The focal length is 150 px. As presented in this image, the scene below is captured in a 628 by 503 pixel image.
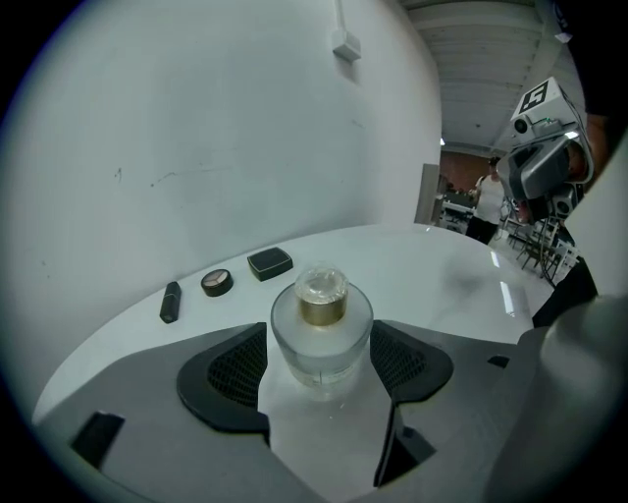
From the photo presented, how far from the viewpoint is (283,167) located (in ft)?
0.978

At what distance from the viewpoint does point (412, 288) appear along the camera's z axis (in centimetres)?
20.6

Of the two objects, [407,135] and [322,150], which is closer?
[322,150]

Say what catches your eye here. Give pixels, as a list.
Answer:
- container (321, 329)

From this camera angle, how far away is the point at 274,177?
0.963ft

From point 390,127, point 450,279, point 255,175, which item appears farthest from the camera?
point 390,127

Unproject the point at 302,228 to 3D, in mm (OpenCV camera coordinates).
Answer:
(-37, -63, 397)

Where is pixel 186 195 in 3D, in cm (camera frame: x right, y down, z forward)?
(-22.2, -9.5, 19.8)

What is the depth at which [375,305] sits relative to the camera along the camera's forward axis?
185 mm

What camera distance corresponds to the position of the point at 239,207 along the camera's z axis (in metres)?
0.270

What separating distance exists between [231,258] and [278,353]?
228 mm

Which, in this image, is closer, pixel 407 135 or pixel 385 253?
pixel 385 253

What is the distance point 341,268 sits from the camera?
26.0cm

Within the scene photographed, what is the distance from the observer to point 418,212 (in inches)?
44.09

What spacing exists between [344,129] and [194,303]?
0.542 meters

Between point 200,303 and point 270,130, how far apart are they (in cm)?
34.0

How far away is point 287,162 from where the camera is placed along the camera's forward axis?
299 mm

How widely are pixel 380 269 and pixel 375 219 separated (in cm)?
46.9
